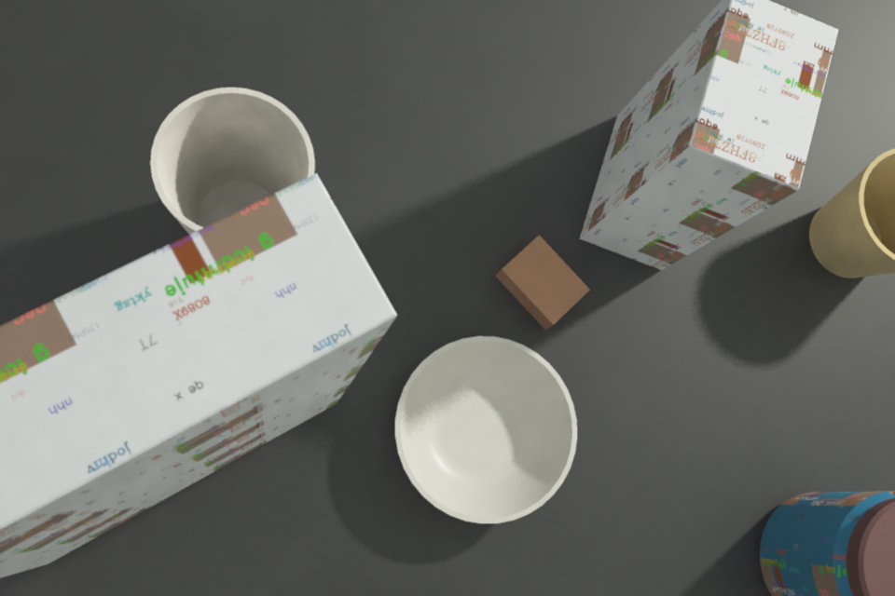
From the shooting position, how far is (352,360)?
1.207 feet

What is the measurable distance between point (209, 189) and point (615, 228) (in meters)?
0.253

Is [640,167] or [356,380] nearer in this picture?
[640,167]

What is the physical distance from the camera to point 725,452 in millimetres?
621

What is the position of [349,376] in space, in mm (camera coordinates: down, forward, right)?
(36, 433, -45)

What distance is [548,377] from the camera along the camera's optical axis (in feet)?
1.905

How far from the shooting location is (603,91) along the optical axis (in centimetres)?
65.8

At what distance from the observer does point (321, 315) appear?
297 mm

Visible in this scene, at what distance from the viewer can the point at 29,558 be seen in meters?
0.423

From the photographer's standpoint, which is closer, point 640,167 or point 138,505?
point 138,505

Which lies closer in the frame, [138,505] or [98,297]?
[98,297]

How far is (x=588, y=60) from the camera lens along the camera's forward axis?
2.170 ft

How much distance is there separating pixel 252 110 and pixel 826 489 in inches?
17.20

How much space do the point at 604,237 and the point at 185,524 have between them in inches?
12.28

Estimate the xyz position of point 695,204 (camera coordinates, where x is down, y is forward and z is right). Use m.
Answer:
(-0.052, 0.526, 0.137)

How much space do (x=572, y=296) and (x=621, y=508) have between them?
13.7 centimetres

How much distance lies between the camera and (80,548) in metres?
0.539
